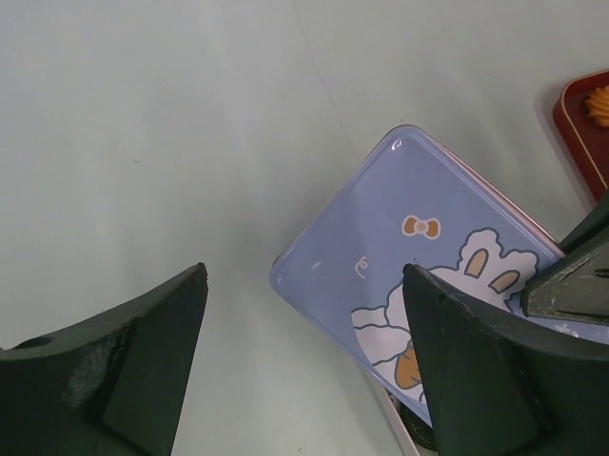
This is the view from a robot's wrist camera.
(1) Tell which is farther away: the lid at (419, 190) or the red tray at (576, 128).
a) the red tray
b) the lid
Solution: a
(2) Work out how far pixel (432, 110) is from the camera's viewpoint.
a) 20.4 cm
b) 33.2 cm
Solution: b
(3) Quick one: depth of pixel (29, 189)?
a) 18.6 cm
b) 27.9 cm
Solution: b
